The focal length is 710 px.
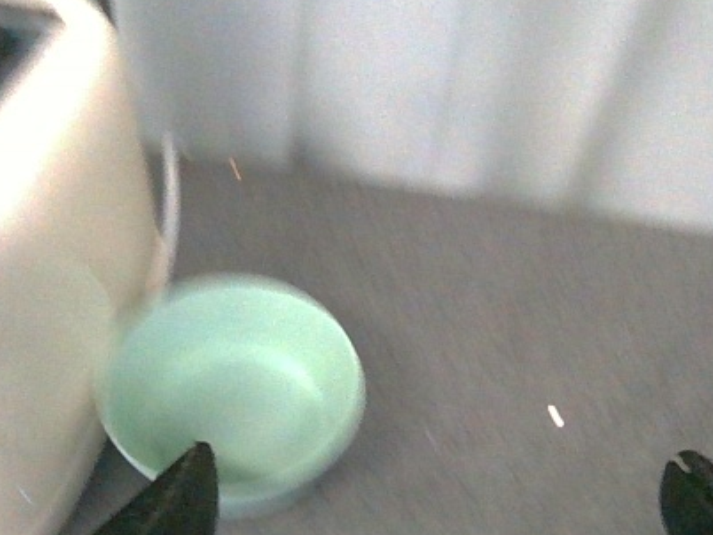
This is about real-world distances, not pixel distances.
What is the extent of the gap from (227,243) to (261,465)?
164 millimetres

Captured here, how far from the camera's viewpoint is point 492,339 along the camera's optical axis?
16.97 inches

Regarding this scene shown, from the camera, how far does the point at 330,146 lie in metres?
0.512

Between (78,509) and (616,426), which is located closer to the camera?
(78,509)

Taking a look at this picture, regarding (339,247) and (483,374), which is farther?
(339,247)

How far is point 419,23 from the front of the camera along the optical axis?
16.77 inches

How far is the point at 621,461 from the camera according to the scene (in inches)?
14.92

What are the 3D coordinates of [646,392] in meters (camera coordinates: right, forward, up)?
(0.175, 0.417, -0.075)

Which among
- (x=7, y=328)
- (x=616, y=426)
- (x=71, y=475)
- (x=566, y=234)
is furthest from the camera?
(x=566, y=234)

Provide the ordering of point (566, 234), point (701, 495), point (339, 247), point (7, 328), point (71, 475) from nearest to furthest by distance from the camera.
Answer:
point (701, 495) < point (7, 328) < point (71, 475) < point (339, 247) < point (566, 234)

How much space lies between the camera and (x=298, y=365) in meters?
0.373

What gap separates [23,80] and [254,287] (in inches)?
5.60

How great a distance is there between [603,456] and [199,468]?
1.104 feet

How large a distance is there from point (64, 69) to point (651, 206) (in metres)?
0.396

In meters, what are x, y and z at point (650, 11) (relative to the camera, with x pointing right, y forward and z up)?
(0.165, 0.405, 0.144)

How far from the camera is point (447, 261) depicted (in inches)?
18.77

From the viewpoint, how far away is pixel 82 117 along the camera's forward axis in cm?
27.1

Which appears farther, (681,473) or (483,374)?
(483,374)

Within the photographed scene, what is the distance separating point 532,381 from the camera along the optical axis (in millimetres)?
411

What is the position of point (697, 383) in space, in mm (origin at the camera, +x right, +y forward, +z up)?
(212, 428, -72)

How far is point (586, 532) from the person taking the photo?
34.5cm

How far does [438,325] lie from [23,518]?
0.250 meters

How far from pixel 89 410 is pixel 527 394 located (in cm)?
23.7
